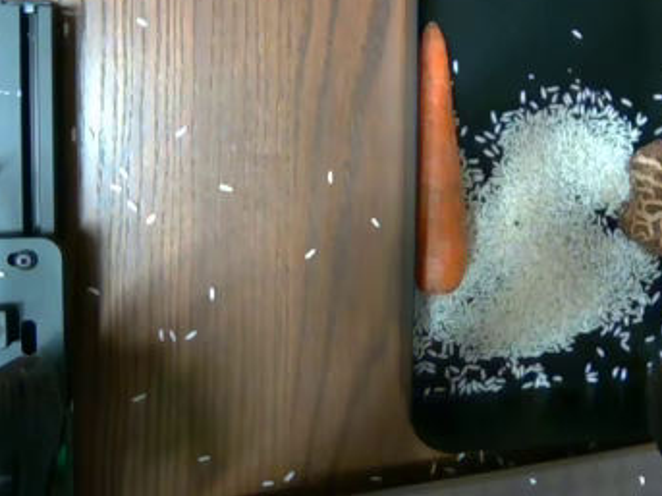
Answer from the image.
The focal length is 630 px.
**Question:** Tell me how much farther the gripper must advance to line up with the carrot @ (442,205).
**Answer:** 7.8 inches

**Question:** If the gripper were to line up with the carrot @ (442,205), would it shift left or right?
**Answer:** Right

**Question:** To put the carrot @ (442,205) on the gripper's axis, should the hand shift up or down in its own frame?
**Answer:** Down

